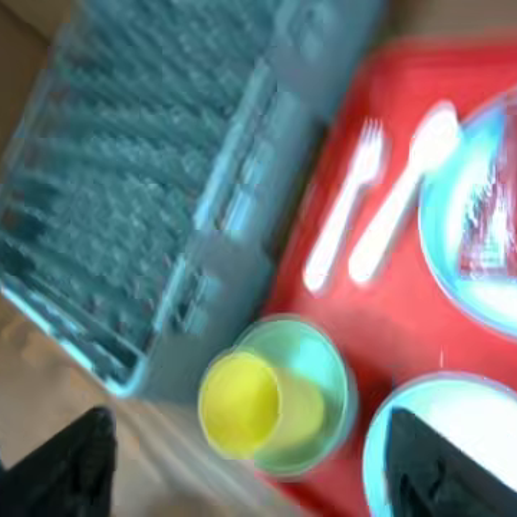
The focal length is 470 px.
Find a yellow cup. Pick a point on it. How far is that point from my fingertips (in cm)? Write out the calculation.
Where the fingertips would meet: at (248, 428), depth ~ 9.5 cm
Yellow cup: at (262, 404), depth ~ 36.1 cm
Forward = object depth - fingertip depth = 36.1 - 9.5 = 26.6 cm
Right of the fingertips ~ 1.0 cm
Down from the fingertips ~ 7.9 cm
Total distance = sqrt(forward**2 + right**2 + down**2) = sqrt(26.6**2 + 1.0**2 + 7.9**2) = 27.8 cm
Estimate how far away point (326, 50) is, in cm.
45.3
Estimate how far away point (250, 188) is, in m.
0.43
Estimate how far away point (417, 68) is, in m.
0.43
